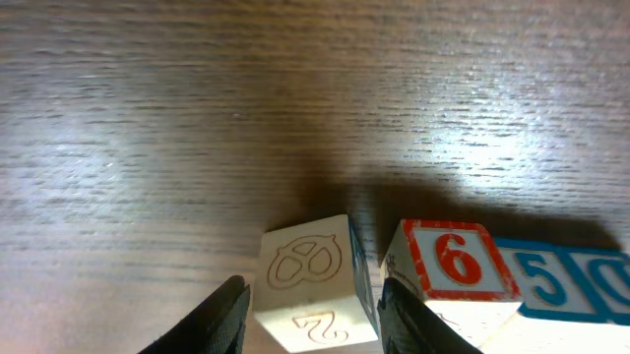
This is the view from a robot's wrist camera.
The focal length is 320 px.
Fingertips to the block located at (443, 257): how far (millimeters)?
Answer:
about 40 millimeters
